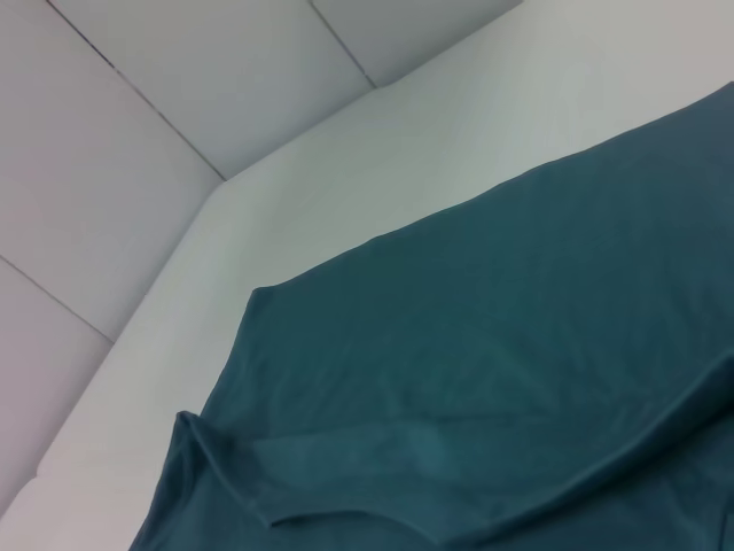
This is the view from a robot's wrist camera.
As for the spot at pixel (359, 490) and the spot at pixel (423, 250), the farther away is the spot at pixel (423, 250).
Of the spot at pixel (320, 256) and the spot at pixel (400, 385), the lower depth value goes to the spot at pixel (400, 385).
In this image, the depth of the spot at pixel (358, 470) is roughly 18.2 in.
The spot at pixel (524, 443) has a depth from the camera of 15.2 in.
The actual distance between the spot at pixel (320, 256) and the spot at pixel (358, 470) is close to 12.9 in.
The spot at pixel (545, 426) has a depth from the camera of 15.1 in.
